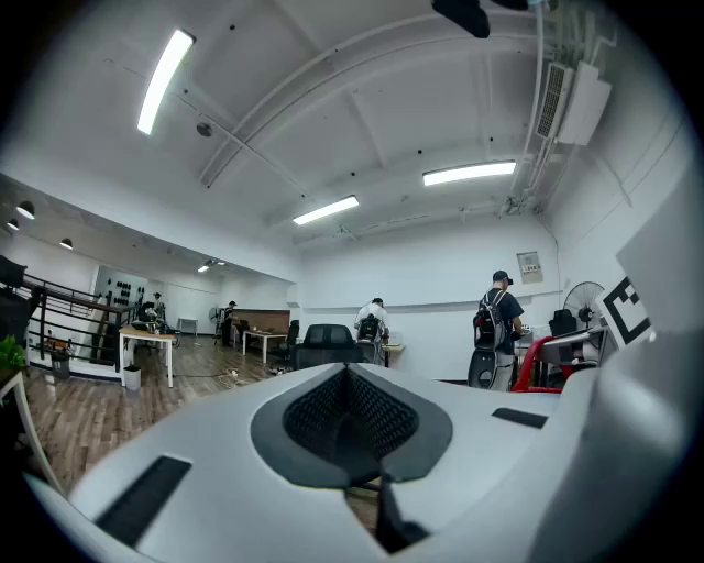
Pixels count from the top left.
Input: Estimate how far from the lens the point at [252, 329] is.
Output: ~501.3 centimetres
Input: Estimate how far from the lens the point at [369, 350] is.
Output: ~217.2 centimetres
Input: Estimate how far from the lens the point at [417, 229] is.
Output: ~323.4 centimetres
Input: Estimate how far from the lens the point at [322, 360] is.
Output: ~109.2 centimetres
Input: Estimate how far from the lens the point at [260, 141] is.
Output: ~168.1 centimetres
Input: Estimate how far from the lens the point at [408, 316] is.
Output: ~308.2 centimetres
